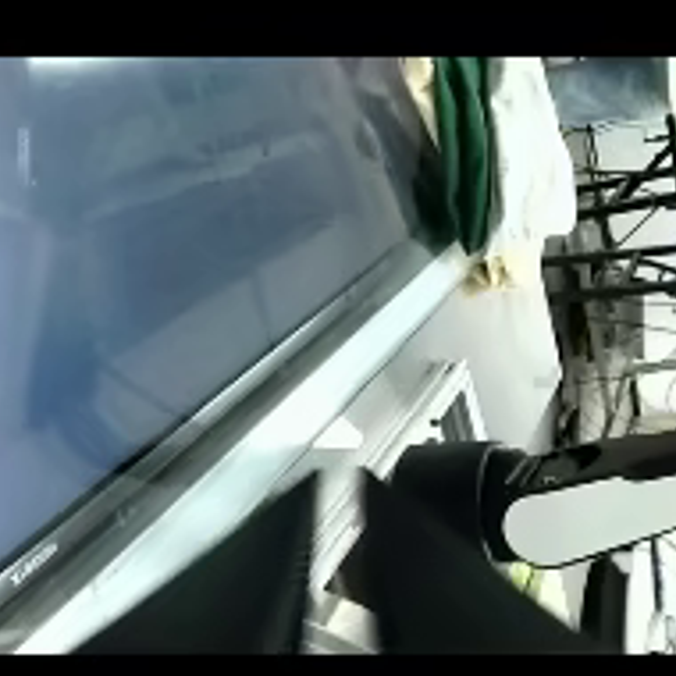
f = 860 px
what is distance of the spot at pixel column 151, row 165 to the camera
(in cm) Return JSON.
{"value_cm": 49.9}
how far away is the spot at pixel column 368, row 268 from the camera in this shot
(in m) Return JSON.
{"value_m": 0.724}
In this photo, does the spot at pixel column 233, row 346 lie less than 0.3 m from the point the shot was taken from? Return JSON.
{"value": false}
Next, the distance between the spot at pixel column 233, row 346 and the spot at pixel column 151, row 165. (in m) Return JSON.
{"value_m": 0.126}
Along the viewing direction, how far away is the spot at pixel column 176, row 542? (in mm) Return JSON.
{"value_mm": 462}
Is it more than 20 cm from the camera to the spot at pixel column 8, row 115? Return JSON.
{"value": true}
